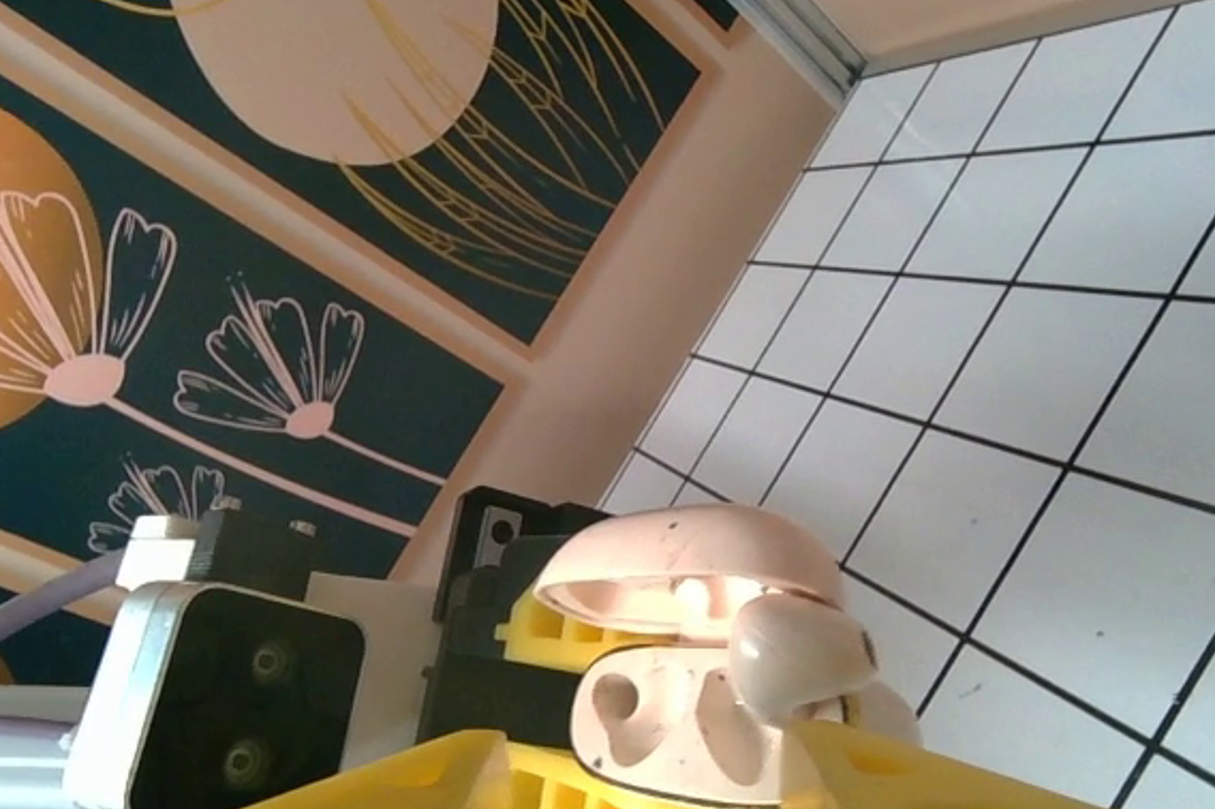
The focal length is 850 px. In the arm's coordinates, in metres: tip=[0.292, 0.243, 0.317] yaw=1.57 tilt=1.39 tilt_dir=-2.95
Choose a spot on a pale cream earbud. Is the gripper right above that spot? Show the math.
Pale cream earbud: pixel (803, 655)
Where the gripper would land: below the image
Offset right in the image ≈ 0.014 m
Offset up in the image ≈ 0.015 m
Image right, in the arm's axes = (cos(yaw), sin(yaw)) = (cos(1.57), sin(1.57)) = (0.001, 1.000)
Image up, in the arm's axes = (-sin(yaw), cos(yaw)) = (-1.000, 0.001)
Move = offset right * image right + offset up * image up = 0.014 * (0.001, 1.000) + 0.015 * (-1.000, 0.001) = (-0.015, 0.014) m
Goal = tip + move = (0.292, 0.243) + (-0.015, 0.014) = (0.277, 0.257) m
Distance to move = sqrt((-0.015)^2 + 0.014^2) = 0.021 m
Lined up (within 0.02 m)? 0.021 >= 0.02, so no
